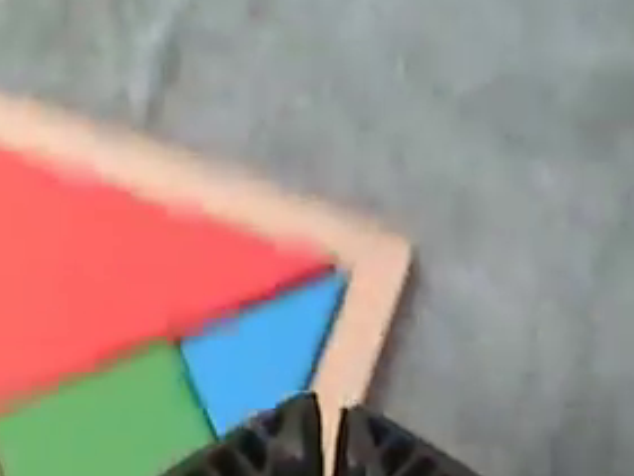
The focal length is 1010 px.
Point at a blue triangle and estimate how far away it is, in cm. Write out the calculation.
Position in the image: (260, 355)
Opposite edges: (195, 390), (332, 316)
Apparent span = √((332 - 195)² + (390 - 316)²) = 156 px
Actual span ≈ 2.9 cm
Depth = focal length × actual span / apparent span = 1010 × 2.9 / 156 = 18.8 cm
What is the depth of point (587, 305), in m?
0.207
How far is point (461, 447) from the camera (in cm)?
19.4
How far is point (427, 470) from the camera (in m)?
0.116
